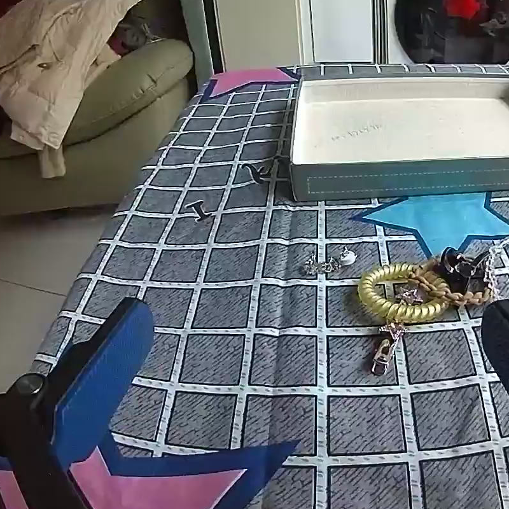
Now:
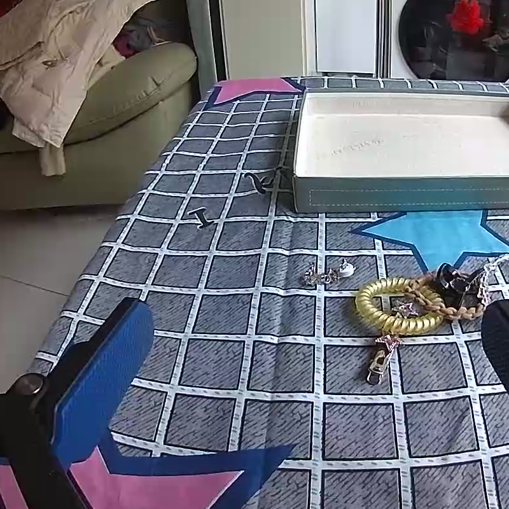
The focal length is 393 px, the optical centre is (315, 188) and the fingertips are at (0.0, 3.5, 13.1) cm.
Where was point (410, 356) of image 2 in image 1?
[416, 345]
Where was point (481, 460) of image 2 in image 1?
[493, 451]
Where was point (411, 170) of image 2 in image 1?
[412, 154]
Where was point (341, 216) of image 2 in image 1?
[341, 203]
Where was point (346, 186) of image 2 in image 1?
[345, 172]
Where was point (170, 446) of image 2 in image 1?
[171, 445]
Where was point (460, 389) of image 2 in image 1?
[469, 377]
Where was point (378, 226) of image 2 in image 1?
[379, 211]
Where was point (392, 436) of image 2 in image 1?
[399, 428]
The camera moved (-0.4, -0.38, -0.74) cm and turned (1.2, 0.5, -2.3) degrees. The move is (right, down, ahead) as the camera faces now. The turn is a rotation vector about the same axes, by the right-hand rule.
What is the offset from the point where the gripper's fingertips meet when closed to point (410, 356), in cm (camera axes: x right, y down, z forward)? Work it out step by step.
In image 1: (416, 345)
Lens distortion: too large to triangulate
Depth ≈ 21.0 cm
Right of the camera ≈ 5.6 cm
Down from the camera ≈ 9.8 cm
Offset = (right, down, depth) − fingertips = (5.6, 9.8, 21.0) − (0.0, 3.5, 13.1) = (5.6, 6.3, 7.9) cm
Between the fingers? no
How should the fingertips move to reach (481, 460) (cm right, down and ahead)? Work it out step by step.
In image 1: (493, 451)
Lens distortion: too large to triangulate
Depth ≈ 15.1 cm
Right of the camera ≈ 8.4 cm
Down from the camera ≈ 13.8 cm
Offset = (right, down, depth) − fingertips = (8.4, 13.8, 15.1) − (0.0, 3.5, 13.1) = (8.4, 10.3, 2.0) cm
Between the fingers? no
